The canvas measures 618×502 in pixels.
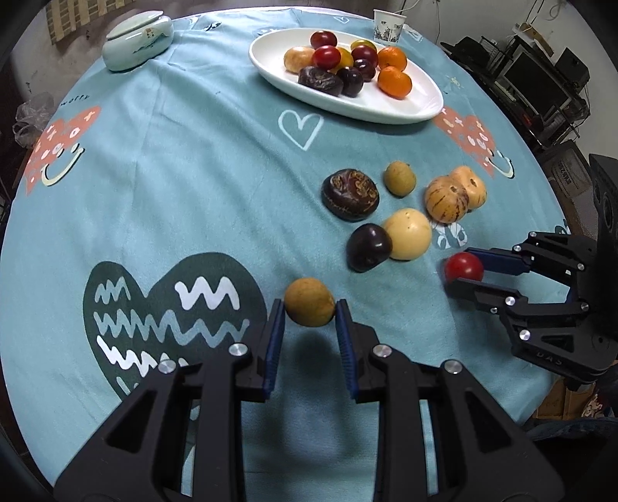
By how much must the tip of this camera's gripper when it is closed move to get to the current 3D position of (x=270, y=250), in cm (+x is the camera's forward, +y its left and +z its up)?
(2.3, 2.5, 3.1)

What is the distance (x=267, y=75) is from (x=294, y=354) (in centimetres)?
23.6

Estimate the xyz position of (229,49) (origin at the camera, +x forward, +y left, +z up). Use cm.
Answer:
(25.2, 12.1, 29.5)

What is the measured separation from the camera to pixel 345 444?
0.358 feet

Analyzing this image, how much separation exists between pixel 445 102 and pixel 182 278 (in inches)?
16.37

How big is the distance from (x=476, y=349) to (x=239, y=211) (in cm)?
21.9

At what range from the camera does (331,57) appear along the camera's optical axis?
19.5 centimetres

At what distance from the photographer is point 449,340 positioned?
0.149 metres

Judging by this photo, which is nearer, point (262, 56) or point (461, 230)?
point (461, 230)

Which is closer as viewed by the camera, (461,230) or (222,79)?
(461,230)

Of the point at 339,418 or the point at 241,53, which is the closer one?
the point at 339,418

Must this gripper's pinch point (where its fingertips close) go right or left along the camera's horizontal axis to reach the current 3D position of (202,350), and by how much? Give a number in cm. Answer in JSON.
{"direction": "left", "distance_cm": 6.2}

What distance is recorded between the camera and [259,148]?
7.17 inches

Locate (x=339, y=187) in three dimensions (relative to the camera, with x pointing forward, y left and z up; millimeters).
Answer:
(160, -21, 40)

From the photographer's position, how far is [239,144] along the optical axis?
0.182m

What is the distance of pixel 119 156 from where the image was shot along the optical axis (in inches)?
6.24

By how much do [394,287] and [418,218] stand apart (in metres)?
0.051

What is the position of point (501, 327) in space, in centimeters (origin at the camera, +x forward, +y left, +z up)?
(16.0, -18.3, -7.8)

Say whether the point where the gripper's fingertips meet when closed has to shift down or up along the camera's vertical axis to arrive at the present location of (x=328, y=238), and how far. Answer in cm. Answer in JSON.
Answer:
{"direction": "up", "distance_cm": 4.0}

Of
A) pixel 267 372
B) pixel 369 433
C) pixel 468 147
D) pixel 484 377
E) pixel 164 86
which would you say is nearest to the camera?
pixel 267 372

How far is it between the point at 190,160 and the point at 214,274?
100mm

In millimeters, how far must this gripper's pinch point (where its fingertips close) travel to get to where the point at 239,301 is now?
43

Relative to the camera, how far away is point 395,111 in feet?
0.765

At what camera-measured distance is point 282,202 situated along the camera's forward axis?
0.168 metres

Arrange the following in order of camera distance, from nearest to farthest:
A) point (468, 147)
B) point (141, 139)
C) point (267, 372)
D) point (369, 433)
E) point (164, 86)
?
point (267, 372), point (369, 433), point (141, 139), point (164, 86), point (468, 147)

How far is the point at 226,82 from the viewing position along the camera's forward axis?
21.5cm

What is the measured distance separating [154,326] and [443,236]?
0.232 metres
